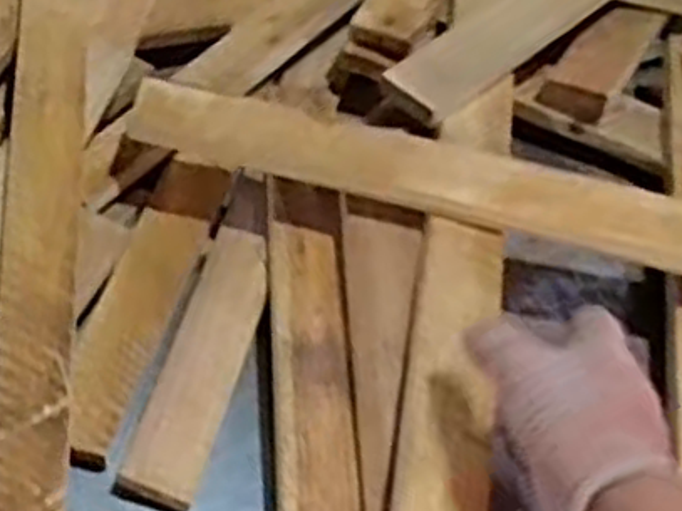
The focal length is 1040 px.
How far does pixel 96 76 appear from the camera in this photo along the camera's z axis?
2.445 feet

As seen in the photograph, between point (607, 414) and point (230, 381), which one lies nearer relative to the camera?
point (607, 414)

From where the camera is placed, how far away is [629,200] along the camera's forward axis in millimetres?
735

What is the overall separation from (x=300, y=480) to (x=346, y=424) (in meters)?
0.049

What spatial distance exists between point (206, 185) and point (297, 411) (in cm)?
21.8

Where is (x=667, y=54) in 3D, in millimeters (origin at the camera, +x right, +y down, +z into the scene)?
(267, -166, 949)

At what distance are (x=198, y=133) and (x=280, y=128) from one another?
0.055 metres

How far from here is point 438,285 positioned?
0.688 meters

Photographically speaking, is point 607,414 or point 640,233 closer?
point 607,414

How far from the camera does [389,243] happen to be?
72.3 cm

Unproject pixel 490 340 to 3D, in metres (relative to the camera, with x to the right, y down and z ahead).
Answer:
(0.079, 0.047, 0.586)

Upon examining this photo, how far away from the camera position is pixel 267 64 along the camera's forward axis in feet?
2.704

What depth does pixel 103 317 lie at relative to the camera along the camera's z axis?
2.286 ft

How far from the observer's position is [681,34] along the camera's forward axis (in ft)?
3.058

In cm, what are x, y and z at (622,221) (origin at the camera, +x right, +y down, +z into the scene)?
(18.1, -2.0, 73.0)

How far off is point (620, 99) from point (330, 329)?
0.326 metres

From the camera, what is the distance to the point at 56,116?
700 millimetres

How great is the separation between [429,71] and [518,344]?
11.66 inches

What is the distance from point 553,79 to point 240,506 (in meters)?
0.436

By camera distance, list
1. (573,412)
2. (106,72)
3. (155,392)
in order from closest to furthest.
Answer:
(573,412)
(155,392)
(106,72)

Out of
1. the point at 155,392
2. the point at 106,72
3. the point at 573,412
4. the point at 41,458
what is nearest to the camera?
the point at 573,412

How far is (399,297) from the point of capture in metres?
0.696

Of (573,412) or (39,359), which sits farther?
(39,359)
